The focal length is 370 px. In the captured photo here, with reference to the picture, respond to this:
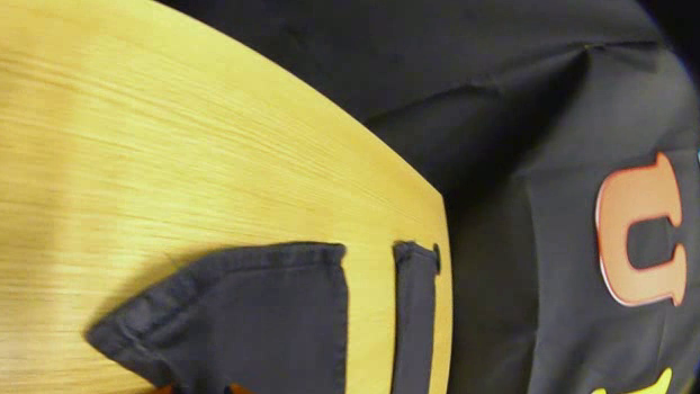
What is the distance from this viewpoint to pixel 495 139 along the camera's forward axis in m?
0.614

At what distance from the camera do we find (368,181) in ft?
1.081

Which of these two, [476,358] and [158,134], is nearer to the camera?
[158,134]

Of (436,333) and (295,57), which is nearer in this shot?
(436,333)

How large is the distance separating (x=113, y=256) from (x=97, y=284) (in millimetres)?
14

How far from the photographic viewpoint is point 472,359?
0.541 meters

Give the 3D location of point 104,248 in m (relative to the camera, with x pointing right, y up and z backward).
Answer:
(-0.084, -0.019, -0.102)

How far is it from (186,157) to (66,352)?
106 mm

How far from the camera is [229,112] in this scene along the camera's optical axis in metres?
0.182

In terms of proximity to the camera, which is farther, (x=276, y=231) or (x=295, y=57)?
(x=295, y=57)

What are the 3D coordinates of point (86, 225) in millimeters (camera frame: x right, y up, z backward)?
(-88, -9, -97)

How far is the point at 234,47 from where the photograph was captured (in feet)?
0.673

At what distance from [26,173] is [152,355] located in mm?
88

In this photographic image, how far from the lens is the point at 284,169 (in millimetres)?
214

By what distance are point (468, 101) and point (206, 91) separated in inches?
22.31

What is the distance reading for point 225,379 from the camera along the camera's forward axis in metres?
0.130

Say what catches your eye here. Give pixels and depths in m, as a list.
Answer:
- wooden table (72, 153): 0.098 m
- dark jeans (251, 322): 0.153 m

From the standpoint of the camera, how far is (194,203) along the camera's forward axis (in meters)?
0.145
